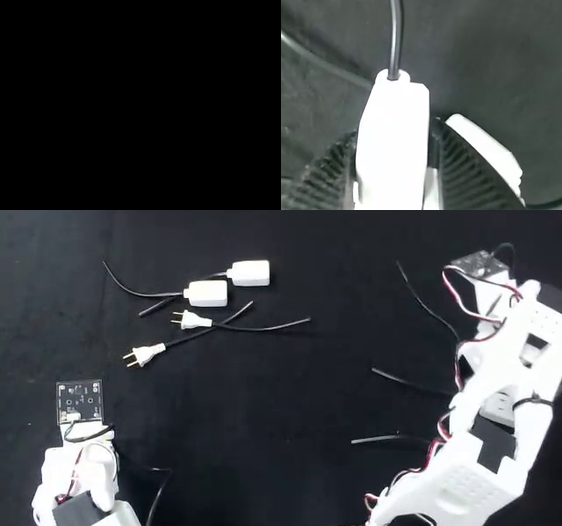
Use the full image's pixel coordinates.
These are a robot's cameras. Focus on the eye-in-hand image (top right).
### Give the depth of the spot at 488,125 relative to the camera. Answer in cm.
18.8 centimeters.

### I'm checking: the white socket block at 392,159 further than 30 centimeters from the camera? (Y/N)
N.

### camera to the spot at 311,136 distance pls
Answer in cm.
18.2 centimeters.

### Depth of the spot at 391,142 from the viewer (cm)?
11.3 centimeters.

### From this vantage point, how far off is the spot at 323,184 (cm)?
9.7 centimeters.

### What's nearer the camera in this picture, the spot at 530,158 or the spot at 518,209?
The spot at 518,209.

